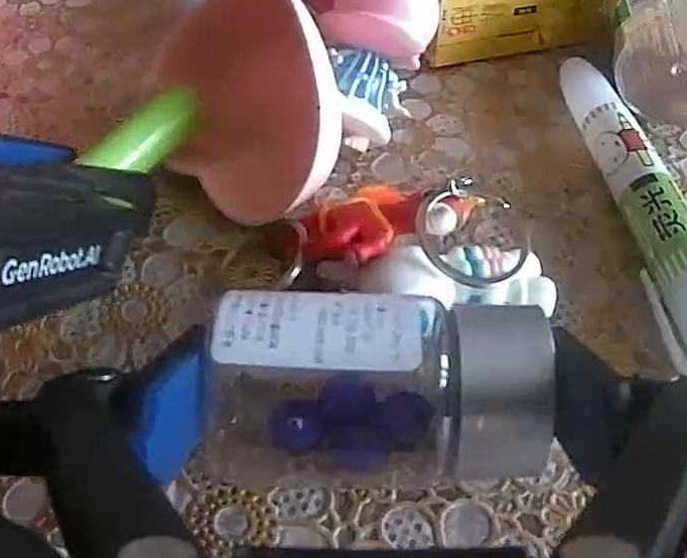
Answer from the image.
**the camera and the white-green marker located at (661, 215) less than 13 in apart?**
Yes

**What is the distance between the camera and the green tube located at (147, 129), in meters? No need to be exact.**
Approx. 0.21 m

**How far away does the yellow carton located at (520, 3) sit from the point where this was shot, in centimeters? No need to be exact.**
Approx. 25 cm

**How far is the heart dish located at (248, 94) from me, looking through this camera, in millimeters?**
Approx. 205 mm

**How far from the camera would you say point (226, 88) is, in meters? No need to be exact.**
Approx. 0.21 m

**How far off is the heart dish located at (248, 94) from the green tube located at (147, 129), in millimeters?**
Approx. 33 mm

